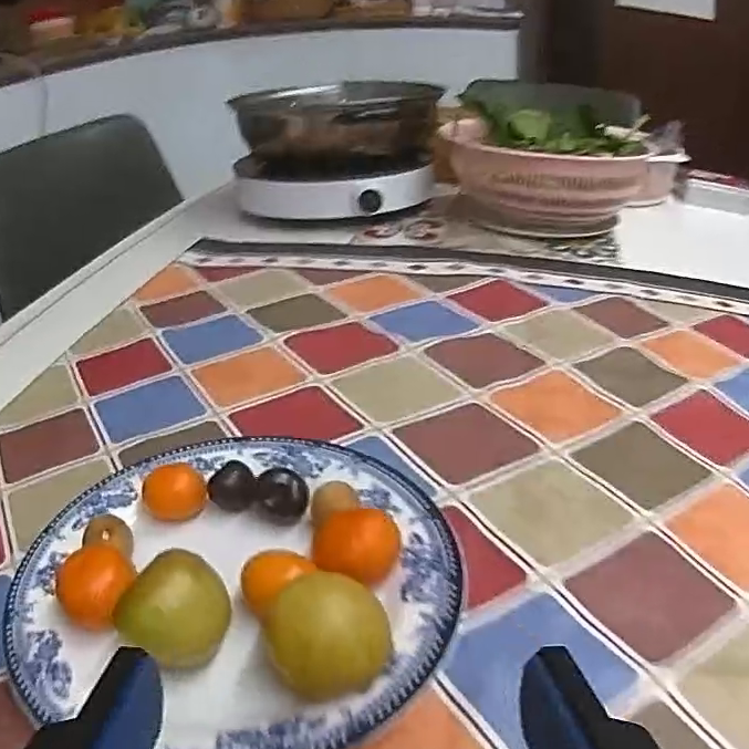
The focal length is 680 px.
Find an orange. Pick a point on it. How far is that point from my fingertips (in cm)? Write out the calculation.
Where the fingertips would meet: at (346, 663), depth ≈ 12.9 cm
Orange: at (359, 543), depth ≈ 29.9 cm
Forward = object depth - fingertip depth = 29.9 - 12.9 = 17.0 cm
Right of the fingertips ≈ 0.7 cm
Down from the fingertips ≈ -0.6 cm
Straight-line distance = sqrt(forward^2 + right^2 + down^2) = sqrt(17.0^2 + 0.7^2 + (-0.6)^2) = 17.0 cm
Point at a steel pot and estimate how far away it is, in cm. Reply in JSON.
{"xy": [340, 118], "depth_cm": 63.8}
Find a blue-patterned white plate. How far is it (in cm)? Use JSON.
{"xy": [235, 728], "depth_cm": 25.2}
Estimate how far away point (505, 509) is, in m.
0.354
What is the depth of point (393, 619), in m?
0.292
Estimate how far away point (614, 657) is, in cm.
27.4
